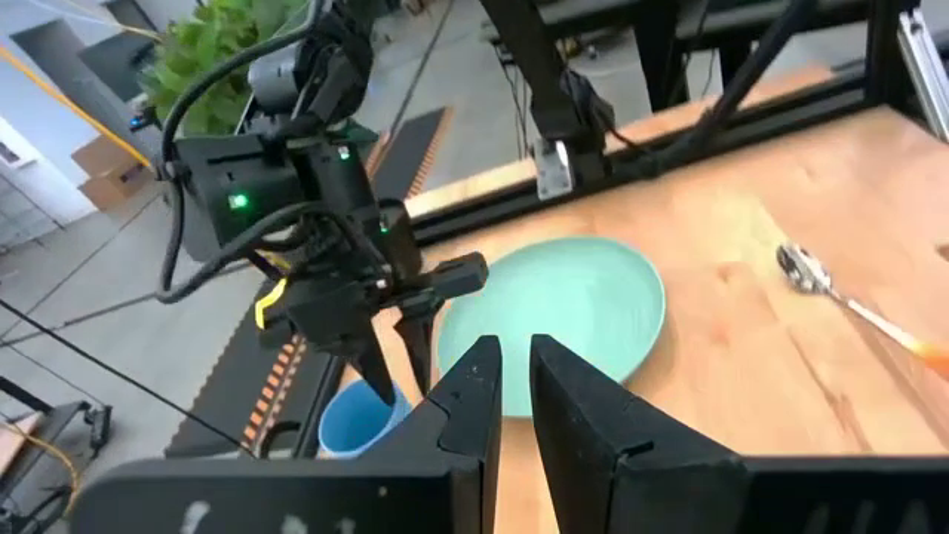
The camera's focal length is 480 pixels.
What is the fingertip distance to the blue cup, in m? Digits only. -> 0.360
